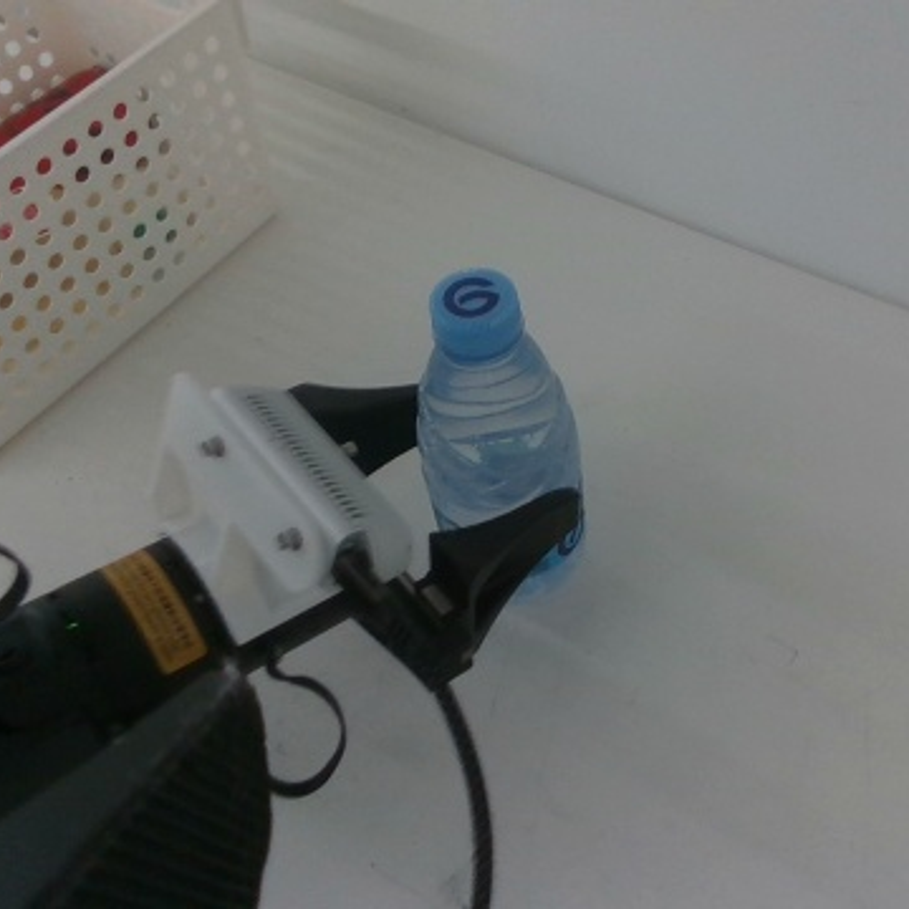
To be in line with the bottle, the fingertips should slide 2.8 centimetres to the left.
The distance between the camera and the bottle comes out to 41.7 centimetres.
The approach-axis offset between the TCP and the small yellow warning label is 22.2 centimetres.
The side of the gripper that the small yellow warning label is on is the left.
